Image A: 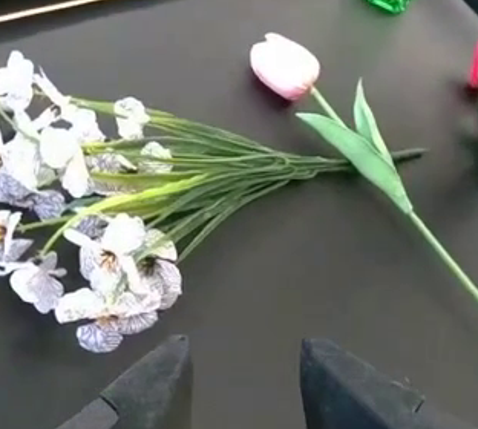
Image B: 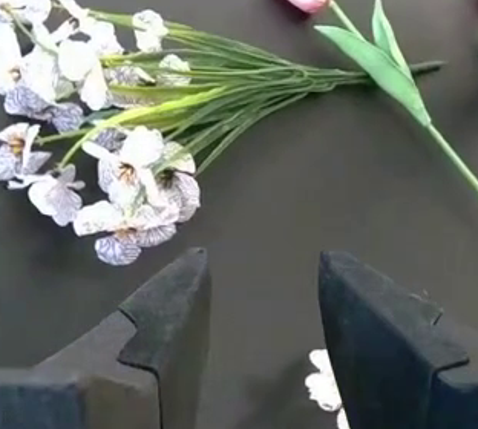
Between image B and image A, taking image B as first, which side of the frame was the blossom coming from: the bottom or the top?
the top
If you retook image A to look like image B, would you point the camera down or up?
down
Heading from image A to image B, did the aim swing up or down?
down
